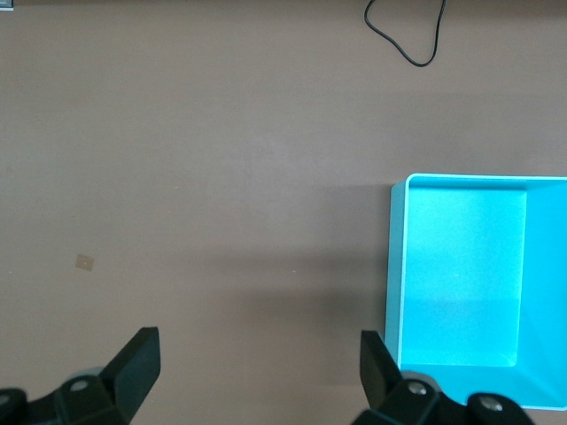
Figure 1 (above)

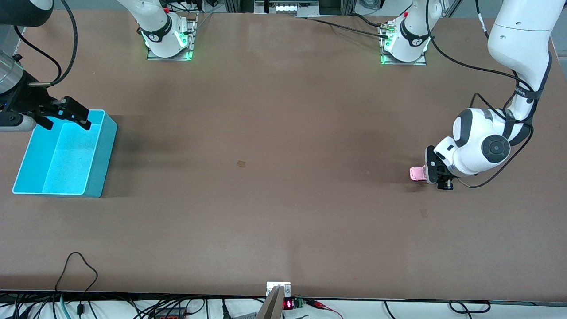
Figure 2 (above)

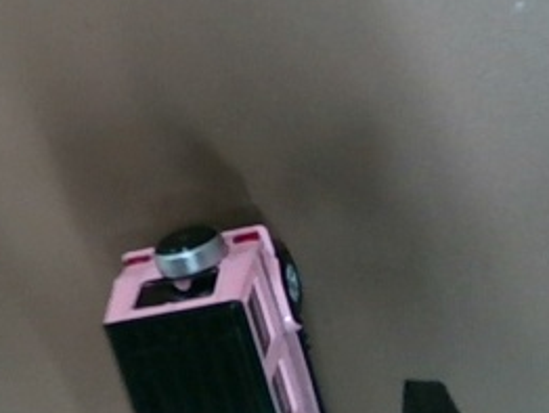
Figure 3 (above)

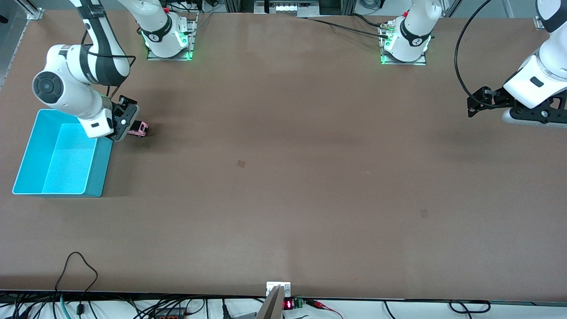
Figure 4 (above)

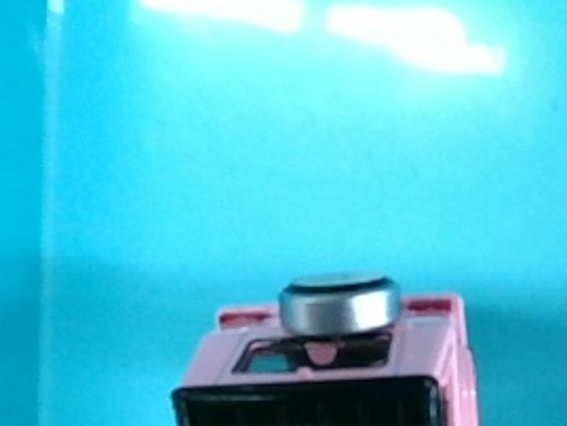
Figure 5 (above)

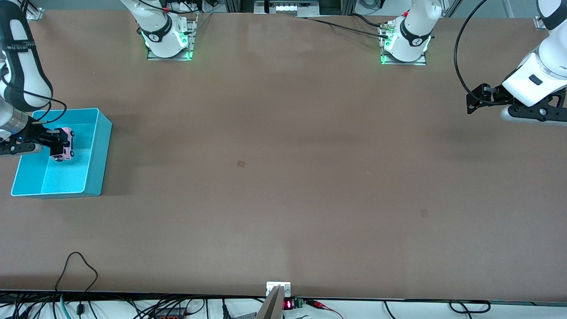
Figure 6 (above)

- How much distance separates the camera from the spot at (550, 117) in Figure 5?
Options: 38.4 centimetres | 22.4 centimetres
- 22.4 centimetres
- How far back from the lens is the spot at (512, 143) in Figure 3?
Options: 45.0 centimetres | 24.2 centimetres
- 24.2 centimetres
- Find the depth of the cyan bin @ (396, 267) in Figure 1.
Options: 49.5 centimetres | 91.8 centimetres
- 49.5 centimetres
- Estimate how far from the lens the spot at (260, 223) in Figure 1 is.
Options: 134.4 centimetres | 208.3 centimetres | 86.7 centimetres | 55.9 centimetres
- 55.9 centimetres
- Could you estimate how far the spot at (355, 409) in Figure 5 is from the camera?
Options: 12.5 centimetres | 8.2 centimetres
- 12.5 centimetres
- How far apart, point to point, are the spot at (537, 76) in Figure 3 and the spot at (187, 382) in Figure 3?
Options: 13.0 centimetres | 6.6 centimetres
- 13.0 centimetres
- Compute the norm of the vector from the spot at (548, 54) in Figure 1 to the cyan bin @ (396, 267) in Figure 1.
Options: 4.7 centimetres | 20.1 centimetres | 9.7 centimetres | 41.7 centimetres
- 41.7 centimetres
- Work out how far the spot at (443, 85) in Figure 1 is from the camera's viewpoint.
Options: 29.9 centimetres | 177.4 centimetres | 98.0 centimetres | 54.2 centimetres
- 54.2 centimetres
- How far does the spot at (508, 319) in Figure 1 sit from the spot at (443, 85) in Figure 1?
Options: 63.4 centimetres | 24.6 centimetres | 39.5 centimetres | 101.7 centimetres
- 39.5 centimetres
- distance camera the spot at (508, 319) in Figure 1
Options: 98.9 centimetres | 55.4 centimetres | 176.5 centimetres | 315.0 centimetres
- 55.4 centimetres
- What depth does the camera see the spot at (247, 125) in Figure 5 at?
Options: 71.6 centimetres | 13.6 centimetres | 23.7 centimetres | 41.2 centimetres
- 23.7 centimetres
